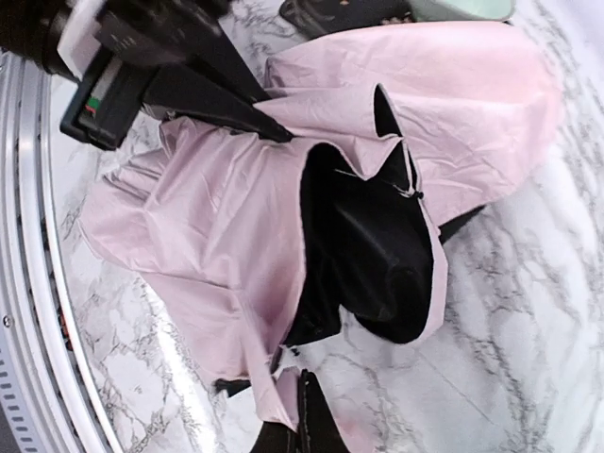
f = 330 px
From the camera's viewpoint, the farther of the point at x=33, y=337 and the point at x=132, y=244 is the point at x=33, y=337.
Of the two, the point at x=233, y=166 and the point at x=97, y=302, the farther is the point at x=97, y=302.
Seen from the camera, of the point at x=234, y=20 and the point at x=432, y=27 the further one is the point at x=234, y=20.
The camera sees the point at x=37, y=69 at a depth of twenty-four centimetres.
